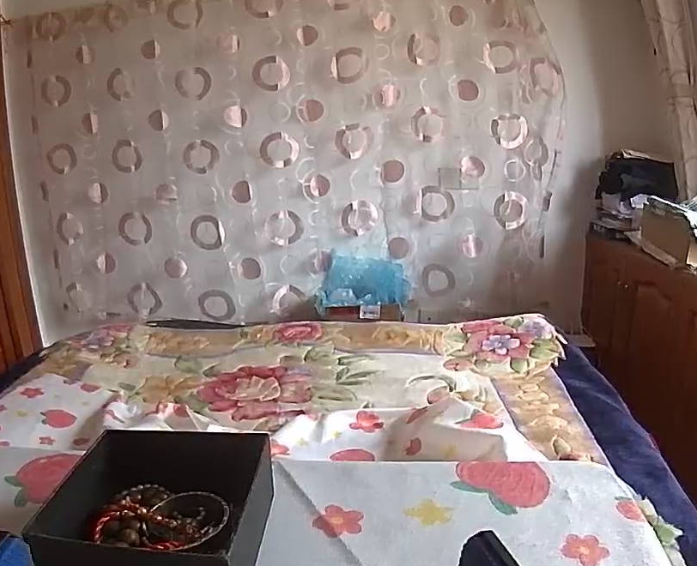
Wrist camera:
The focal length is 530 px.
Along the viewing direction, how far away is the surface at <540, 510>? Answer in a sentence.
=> Along the camera's viewing axis, the surface at <540, 510> is 0.341 m out.
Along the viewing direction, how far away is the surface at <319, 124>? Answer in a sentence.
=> Along the camera's viewing axis, the surface at <319, 124> is 2.052 m out.
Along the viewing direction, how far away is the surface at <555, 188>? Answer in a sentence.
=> Along the camera's viewing axis, the surface at <555, 188> is 2.087 m out.
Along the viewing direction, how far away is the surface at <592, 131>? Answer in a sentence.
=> Along the camera's viewing axis, the surface at <592, 131> is 2.035 m out.
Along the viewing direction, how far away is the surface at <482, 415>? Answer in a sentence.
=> Along the camera's viewing axis, the surface at <482, 415> is 0.848 m out.
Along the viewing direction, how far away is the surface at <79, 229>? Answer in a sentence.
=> Along the camera's viewing axis, the surface at <79, 229> is 2.108 m out.
